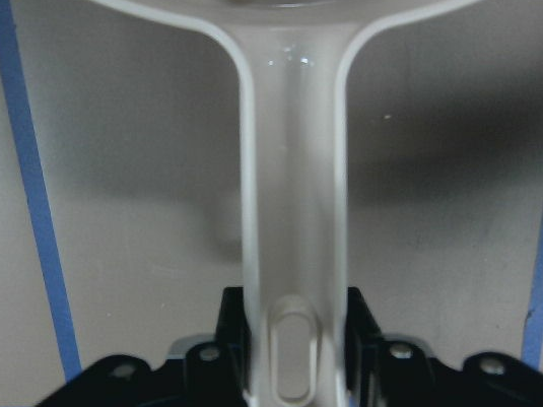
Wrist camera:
Prompt: Tell me the distance from the camera to the point at [346, 99].
[A] 424 mm
[B] 202 mm
Response: B

Prompt: So how far is the point at [518, 17] from the point at [459, 75]?
[A] 98 mm
[B] 55 mm
[C] 31 mm
Response: C

Prompt: depth from camera for the point at [518, 17]
[A] 329 mm
[B] 114 mm
[C] 194 mm
[D] 67 mm
Response: C

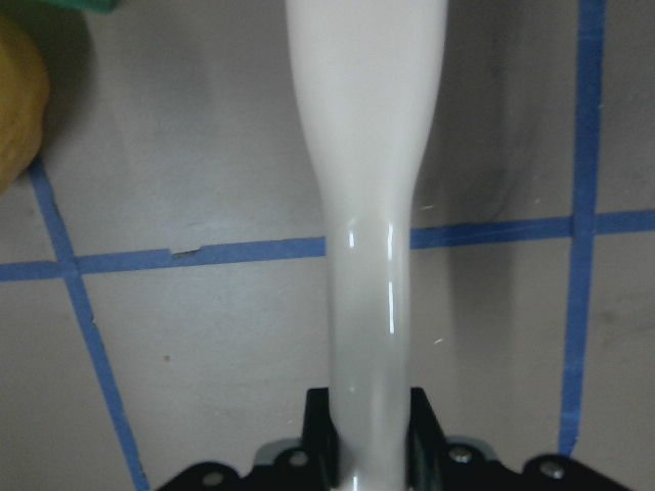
Prompt: Tell me the distance from the camera to the point at [118, 235].
[A] 89 mm
[B] 230 mm
[C] 143 mm
Response: B

Prompt: So how far is the point at [347, 139] from the point at [380, 71]?
[A] 33 mm
[B] 17 mm
Response: B

Prompt: depth from camera for the point at [609, 353]
[A] 483 mm
[B] 229 mm
Response: B

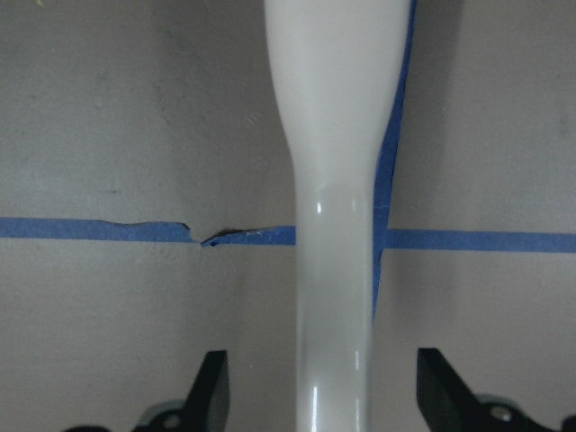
Prompt: Tell me the distance from the camera to the point at [307, 149].
[A] 116 mm
[B] 205 mm
Response: A

Prompt: So how far is the point at [303, 346] from the point at [155, 268]?
[A] 99 mm
[B] 50 mm
Response: A

Prompt: depth from camera for the point at [217, 254]
[A] 25 mm
[B] 49 mm
[C] 193 mm
[D] 97 mm
Response: C

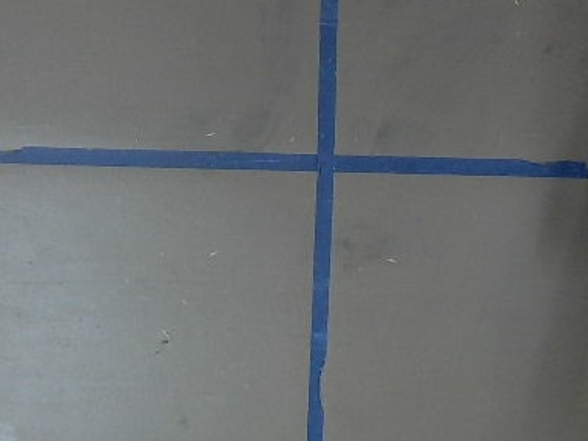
Prompt: Tell me the distance from the camera to the point at [584, 50].
[A] 411 mm
[B] 230 mm
Response: A

Prompt: So how far is the point at [355, 392] from the point at [534, 370]?
[A] 373 mm
[B] 683 mm
[C] 111 mm
[D] 203 mm
Response: C

Prompt: depth from camera for the point at [260, 392]
[A] 302 mm
[B] 211 mm
[C] 622 mm
[D] 434 mm
Response: D

